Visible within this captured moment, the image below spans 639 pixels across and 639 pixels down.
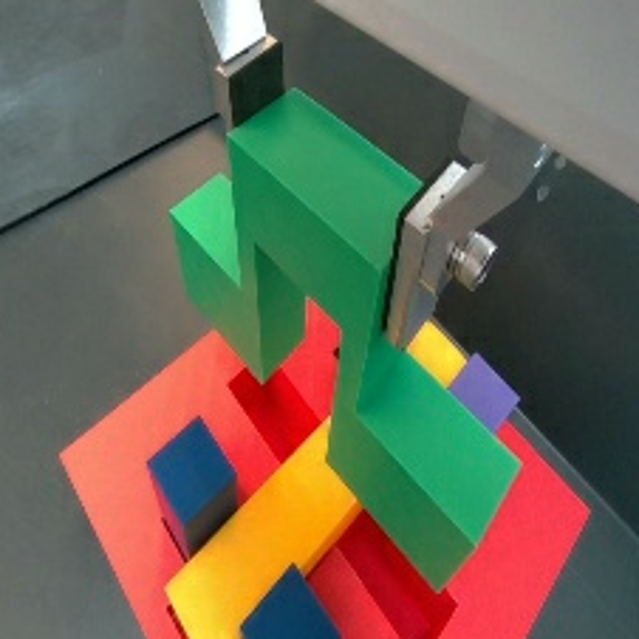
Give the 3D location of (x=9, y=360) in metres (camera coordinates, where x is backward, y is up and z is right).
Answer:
(-0.330, -0.024, -0.240)

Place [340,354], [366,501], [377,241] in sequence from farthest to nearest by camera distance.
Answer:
1. [366,501]
2. [340,354]
3. [377,241]

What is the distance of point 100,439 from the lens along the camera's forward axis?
256mm

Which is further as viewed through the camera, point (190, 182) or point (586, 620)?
point (190, 182)

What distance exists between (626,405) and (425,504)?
0.771ft

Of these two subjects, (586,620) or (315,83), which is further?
(315,83)

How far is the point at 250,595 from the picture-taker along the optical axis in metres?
0.202

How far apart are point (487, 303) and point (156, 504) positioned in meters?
0.273

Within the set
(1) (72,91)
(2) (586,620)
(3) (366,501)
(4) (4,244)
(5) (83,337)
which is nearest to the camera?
(3) (366,501)

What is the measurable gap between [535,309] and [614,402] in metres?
0.071

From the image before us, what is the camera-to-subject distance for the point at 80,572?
26.9 cm

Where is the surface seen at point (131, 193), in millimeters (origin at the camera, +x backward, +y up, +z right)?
(-429, 93, -185)

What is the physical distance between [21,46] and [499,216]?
428mm

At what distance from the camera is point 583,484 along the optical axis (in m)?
0.342

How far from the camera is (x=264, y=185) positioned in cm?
14.0

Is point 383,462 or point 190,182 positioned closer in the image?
point 383,462

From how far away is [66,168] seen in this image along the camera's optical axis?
0.412 metres

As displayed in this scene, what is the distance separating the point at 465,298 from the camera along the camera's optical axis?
377 mm

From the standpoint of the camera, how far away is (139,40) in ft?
1.474

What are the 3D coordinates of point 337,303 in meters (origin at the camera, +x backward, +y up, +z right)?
(-0.138, 0.004, 0.006)

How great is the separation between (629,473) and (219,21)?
0.348 metres

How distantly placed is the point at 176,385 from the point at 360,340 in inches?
7.02

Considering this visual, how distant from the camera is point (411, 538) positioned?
170 mm
